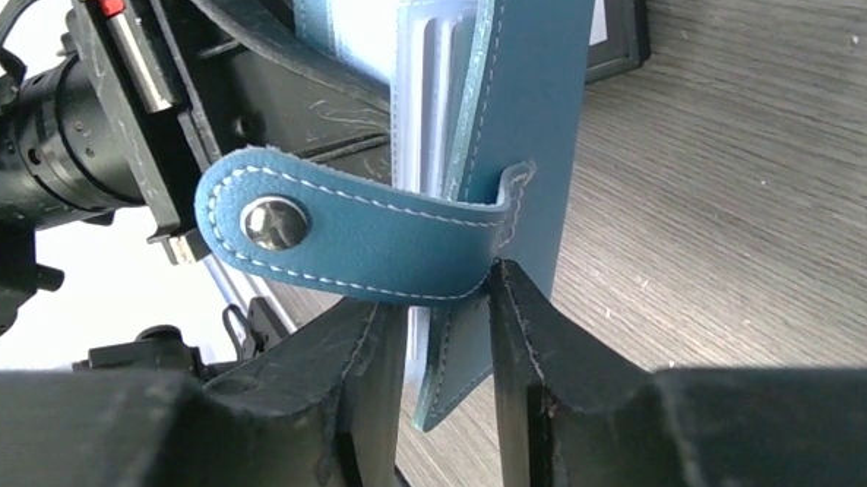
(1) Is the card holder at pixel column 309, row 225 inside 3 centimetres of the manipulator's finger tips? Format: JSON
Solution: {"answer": false}
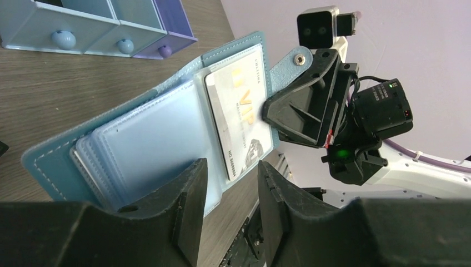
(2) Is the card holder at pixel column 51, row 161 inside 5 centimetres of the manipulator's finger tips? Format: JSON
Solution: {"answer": false}
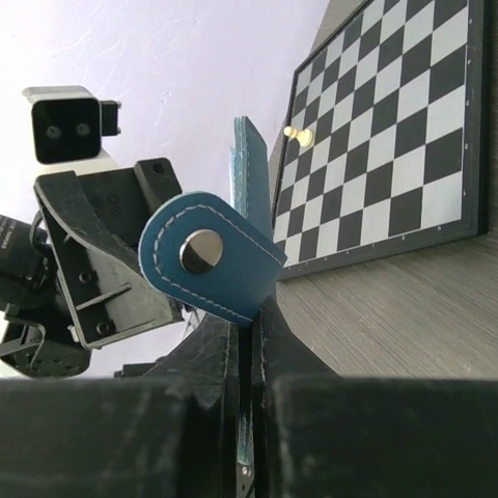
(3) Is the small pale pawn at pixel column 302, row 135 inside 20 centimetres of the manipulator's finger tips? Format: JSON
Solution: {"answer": false}
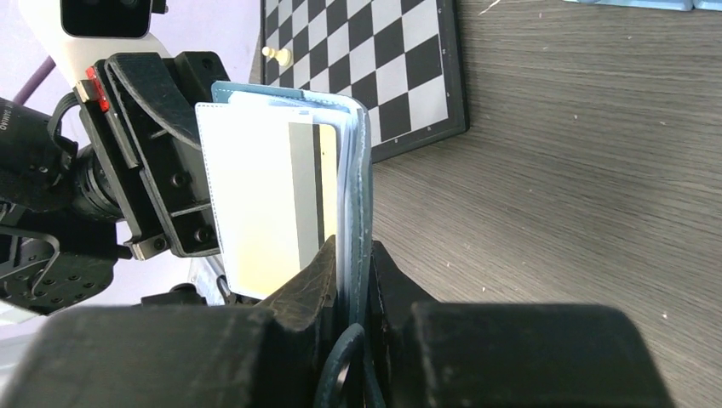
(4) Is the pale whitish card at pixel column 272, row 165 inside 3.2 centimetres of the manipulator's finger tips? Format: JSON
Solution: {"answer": false}
